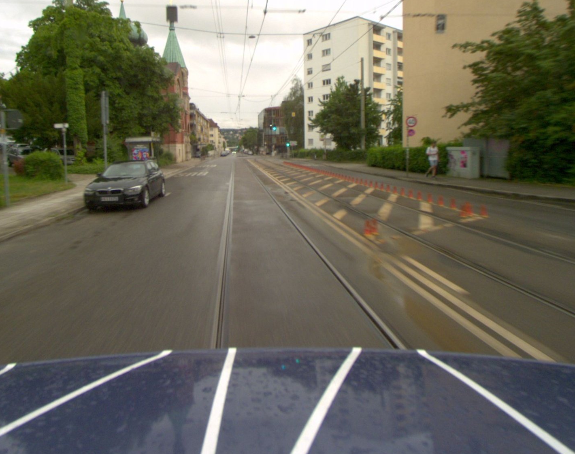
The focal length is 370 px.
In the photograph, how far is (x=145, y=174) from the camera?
12.9m

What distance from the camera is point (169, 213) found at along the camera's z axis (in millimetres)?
10387

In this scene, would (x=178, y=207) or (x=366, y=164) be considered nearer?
(x=178, y=207)

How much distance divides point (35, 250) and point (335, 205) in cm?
783

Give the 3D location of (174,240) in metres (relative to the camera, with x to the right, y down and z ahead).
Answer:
(-2.29, 0.28, 7.18)

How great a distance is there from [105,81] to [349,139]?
2525 centimetres

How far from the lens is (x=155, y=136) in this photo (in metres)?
32.4

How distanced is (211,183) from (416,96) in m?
16.5

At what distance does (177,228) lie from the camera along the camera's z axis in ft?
27.4

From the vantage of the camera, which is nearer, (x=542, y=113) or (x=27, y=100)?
(x=542, y=113)

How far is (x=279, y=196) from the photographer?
13.0 m

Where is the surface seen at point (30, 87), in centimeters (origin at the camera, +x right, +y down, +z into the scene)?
(-1776, -942, 2190)

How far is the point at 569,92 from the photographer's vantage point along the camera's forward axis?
55.5 ft

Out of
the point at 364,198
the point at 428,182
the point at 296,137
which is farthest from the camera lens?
the point at 296,137

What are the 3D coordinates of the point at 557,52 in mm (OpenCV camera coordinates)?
(11515, -7648, 16897)

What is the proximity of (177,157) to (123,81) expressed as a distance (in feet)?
50.0

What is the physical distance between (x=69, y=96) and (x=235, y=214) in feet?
67.2

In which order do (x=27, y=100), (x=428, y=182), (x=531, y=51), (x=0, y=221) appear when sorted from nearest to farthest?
(x=0, y=221), (x=531, y=51), (x=428, y=182), (x=27, y=100)

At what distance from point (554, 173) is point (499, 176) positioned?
3.09m

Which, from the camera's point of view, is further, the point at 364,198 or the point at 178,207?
the point at 364,198

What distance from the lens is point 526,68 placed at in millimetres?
18658

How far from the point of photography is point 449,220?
367 inches

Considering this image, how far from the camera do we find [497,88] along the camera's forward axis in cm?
2014
